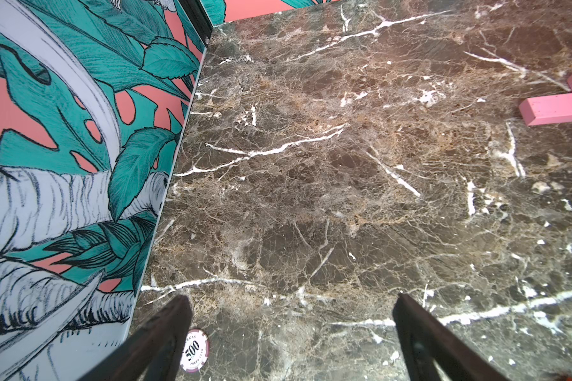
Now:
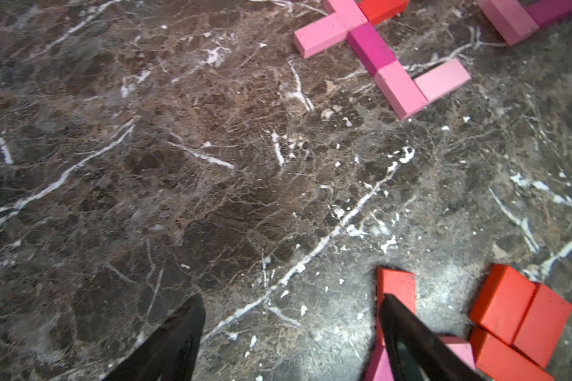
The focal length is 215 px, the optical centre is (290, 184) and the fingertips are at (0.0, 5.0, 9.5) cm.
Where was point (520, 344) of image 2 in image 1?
out of view
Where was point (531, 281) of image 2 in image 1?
out of view
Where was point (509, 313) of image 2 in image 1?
out of view
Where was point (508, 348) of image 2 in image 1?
out of view
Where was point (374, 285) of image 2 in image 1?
out of view
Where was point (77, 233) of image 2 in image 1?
[280, 189]
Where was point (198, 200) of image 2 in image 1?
[378, 208]
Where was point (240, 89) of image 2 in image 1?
[445, 131]
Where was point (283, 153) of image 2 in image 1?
[475, 204]
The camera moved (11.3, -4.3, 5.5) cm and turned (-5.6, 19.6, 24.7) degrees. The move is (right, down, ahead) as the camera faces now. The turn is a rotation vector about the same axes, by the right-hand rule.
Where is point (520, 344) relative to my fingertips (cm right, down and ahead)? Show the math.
Same point in image 1: out of view, so can't triangulate
Estimated depth ≈ 18.7 cm
Right of the camera ≈ 20.0 cm
Down from the camera ≈ 13.1 cm
Offset = (right, down, depth) - fingertips = (20.0, 13.1, 18.7) - (0.0, 5.0, 9.5) = (20.0, 8.1, 9.2) cm
Would closing now pinch that exact spot? no
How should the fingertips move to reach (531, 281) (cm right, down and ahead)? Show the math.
Same point in image 1: out of view, so can't triangulate
Estimated depth ≈ 20.0 cm
Right of the camera ≈ 22.5 cm
Down from the camera ≈ 8.5 cm
Offset = (right, down, depth) - fingertips = (22.5, 8.5, 20.0) - (0.0, 5.0, 9.5) = (22.5, 3.5, 10.5) cm
Would closing now pinch that exact spot? no
